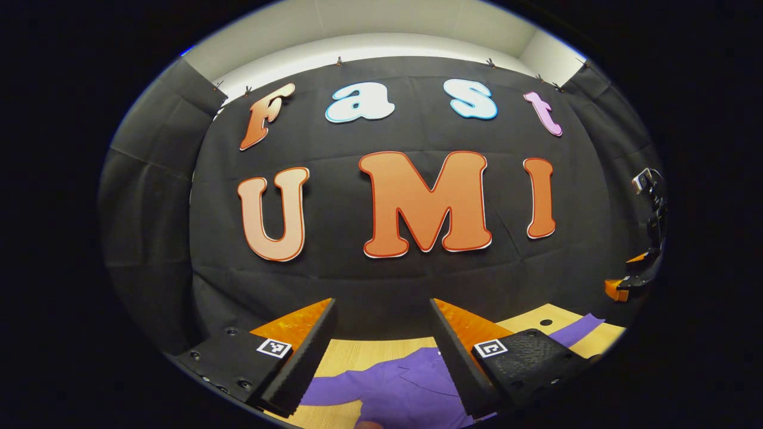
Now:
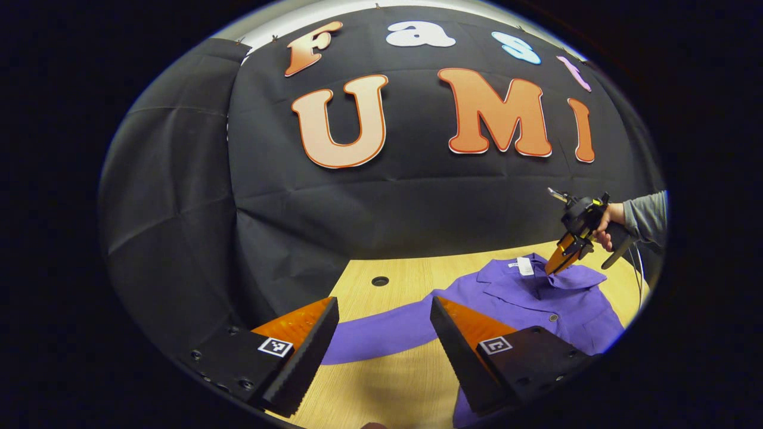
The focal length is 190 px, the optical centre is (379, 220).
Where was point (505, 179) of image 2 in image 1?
[430, 276]
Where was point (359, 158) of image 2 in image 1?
[284, 254]
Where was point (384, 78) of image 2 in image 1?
[305, 172]
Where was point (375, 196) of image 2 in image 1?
[299, 288]
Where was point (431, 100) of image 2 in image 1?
[350, 197]
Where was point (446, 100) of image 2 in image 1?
[365, 197]
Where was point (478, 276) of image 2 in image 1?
[400, 362]
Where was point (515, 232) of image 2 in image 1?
hidden
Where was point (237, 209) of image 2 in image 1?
[193, 272]
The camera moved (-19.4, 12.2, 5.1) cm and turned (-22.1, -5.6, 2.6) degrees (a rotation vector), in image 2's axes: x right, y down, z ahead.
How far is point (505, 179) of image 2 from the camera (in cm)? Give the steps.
In image 1: (430, 276)
Lens distortion: too large to triangulate
Depth by eye: about 51.2 cm
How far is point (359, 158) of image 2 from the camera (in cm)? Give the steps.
In image 1: (284, 254)
Lens distortion: too large to triangulate
Depth by eye: about 54.7 cm
